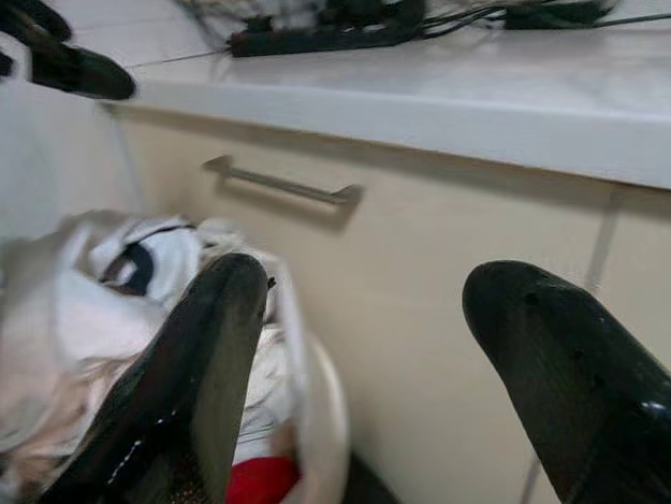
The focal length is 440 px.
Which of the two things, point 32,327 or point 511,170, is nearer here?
point 511,170

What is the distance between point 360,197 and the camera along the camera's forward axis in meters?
0.382

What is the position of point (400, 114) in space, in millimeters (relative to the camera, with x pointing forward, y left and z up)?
(307, -46, 97)

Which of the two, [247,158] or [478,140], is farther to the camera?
[247,158]

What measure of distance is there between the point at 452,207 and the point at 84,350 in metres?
0.309

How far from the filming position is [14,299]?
0.382 metres

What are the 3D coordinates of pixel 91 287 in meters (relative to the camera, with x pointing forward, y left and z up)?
(0.359, 0.203, -0.030)

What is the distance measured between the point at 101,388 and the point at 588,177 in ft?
1.270

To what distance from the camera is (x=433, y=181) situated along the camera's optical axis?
325mm

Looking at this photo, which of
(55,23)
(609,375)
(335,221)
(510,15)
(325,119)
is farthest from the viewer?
(510,15)

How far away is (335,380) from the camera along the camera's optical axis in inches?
15.18

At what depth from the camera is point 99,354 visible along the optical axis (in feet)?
1.137

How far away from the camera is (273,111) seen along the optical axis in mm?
392

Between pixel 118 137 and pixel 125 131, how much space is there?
0.050 ft

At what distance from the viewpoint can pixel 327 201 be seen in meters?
0.389

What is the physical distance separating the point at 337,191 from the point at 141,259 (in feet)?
0.659

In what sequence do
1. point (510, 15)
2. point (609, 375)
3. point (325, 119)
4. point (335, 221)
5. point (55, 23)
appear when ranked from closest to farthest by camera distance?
point (609, 375)
point (55, 23)
point (325, 119)
point (335, 221)
point (510, 15)

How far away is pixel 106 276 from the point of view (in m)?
0.390

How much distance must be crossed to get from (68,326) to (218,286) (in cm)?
33.2

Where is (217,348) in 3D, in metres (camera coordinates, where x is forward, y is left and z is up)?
(0.067, 0.018, -0.015)

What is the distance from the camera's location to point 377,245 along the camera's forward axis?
0.398 meters

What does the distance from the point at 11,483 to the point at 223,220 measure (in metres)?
0.265
